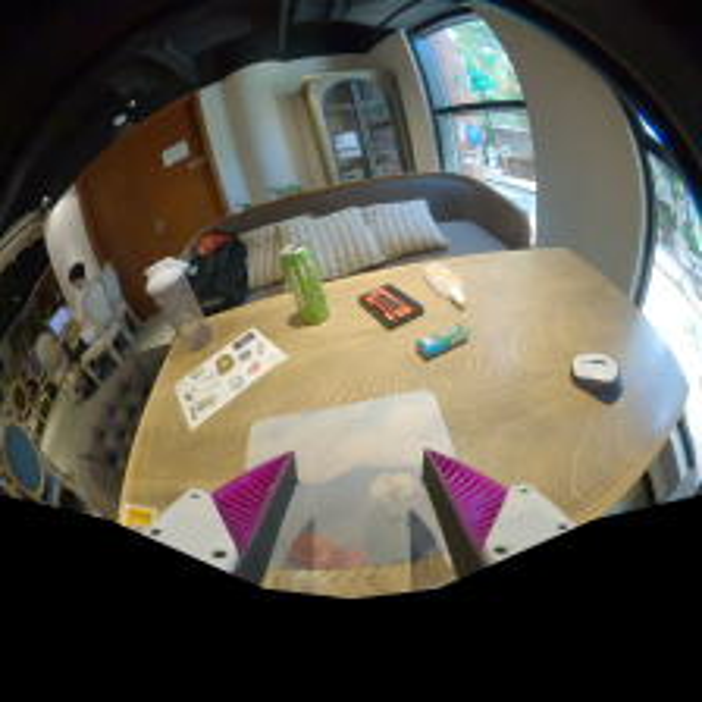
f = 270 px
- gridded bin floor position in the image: Gridded bin floor not visible
- round wooden worktop (x, y): (518, 330)
- the spot at (199, 462) compared to the spot at (264, 242), nearer: The spot at (199, 462)
- shallower of the pale mat and the spot at (252, 311): The pale mat
